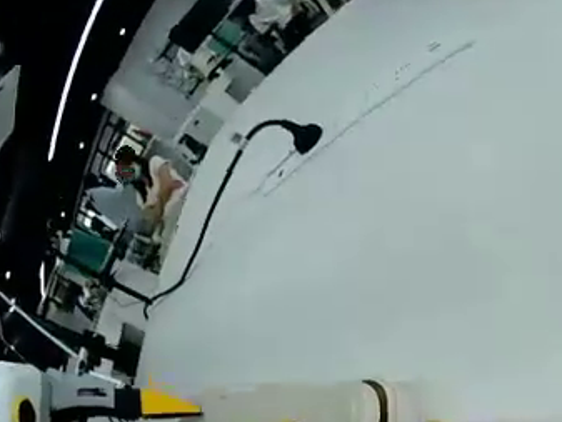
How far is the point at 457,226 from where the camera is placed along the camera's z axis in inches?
6.82

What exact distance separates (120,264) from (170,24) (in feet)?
16.465

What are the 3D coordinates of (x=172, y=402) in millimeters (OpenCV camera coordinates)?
(-89, 139, 230)

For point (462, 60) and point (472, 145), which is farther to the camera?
point (462, 60)

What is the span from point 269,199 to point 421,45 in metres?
0.245

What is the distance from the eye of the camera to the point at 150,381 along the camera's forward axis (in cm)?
52.2

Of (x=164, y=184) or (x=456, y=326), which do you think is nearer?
(x=456, y=326)

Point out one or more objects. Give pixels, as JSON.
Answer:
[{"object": "case", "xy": [286, 421]}]

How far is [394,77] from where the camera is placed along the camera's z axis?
0.330 meters

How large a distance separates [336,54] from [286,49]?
13.453ft

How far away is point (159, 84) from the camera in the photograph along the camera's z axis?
5853mm

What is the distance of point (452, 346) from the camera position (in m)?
0.139

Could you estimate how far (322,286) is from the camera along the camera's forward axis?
248 millimetres

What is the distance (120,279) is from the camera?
2.146 meters

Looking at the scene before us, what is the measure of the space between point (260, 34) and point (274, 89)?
406.3cm

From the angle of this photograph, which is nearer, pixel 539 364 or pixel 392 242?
pixel 539 364

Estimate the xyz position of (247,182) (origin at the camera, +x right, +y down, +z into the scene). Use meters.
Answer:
(-0.051, -0.043, 0.528)

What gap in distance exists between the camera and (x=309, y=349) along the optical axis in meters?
0.223
